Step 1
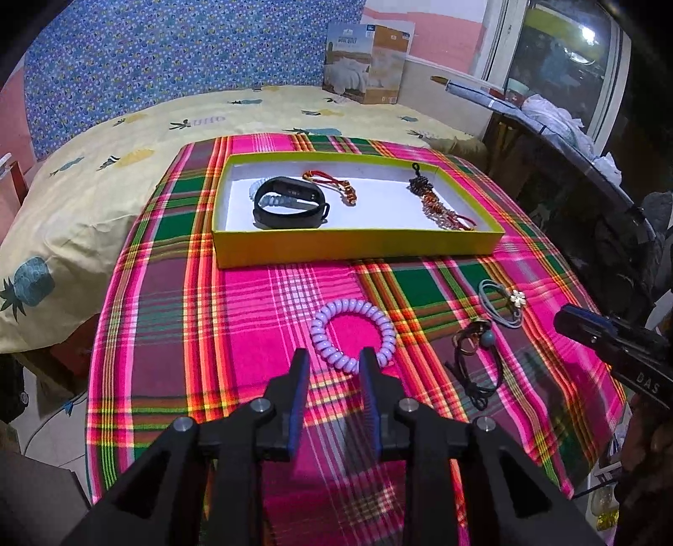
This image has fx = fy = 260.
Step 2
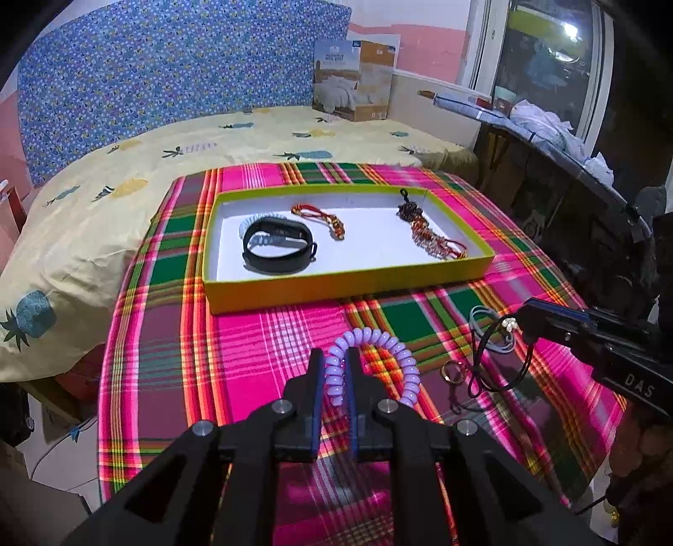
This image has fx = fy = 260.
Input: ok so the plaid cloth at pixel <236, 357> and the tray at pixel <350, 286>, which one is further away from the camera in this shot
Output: Comparing the plaid cloth at pixel <236, 357> with the tray at pixel <350, 286>, the object at greater depth is the tray.
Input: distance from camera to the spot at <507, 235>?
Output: Looking through the camera, the spot at <507, 235> is about 13.8 inches away.
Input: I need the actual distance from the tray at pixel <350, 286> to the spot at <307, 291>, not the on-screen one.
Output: Going straight from the tray at pixel <350, 286> to the spot at <307, 291> covers 1.3 inches.
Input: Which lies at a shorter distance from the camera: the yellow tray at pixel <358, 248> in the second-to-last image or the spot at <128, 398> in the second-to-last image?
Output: Of the yellow tray at pixel <358, 248> in the second-to-last image and the spot at <128, 398> in the second-to-last image, the lower depth value goes to the spot at <128, 398> in the second-to-last image.
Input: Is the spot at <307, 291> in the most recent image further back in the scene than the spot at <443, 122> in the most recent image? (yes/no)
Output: no
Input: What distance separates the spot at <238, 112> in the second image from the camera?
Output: The spot at <238, 112> in the second image lies at roughly 43.6 inches from the camera.
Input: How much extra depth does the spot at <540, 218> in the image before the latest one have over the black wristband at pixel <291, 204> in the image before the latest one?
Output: Seen from the camera, the spot at <540, 218> in the image before the latest one lies further off than the black wristband at pixel <291, 204> in the image before the latest one by about 31.0 inches.
